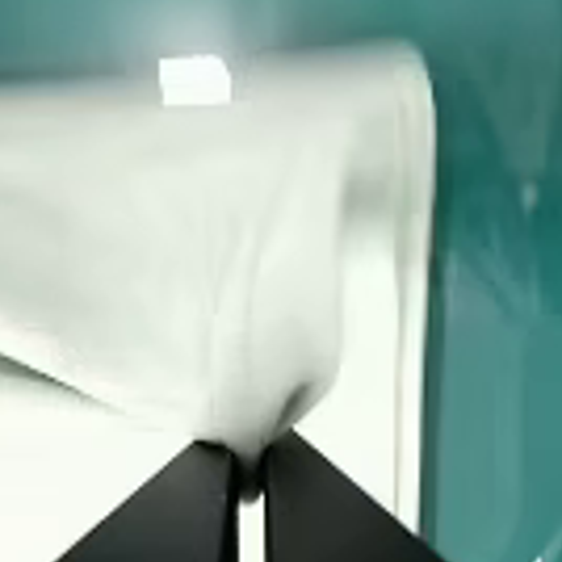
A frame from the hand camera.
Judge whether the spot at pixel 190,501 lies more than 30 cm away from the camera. no
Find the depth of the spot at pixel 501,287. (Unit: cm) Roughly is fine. 27 cm
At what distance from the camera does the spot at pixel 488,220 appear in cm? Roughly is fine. 26 cm
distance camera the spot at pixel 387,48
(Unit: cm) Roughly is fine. 26 cm
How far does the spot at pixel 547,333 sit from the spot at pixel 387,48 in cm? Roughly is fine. 9 cm
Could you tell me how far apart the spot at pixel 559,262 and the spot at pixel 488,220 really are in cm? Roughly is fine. 2 cm
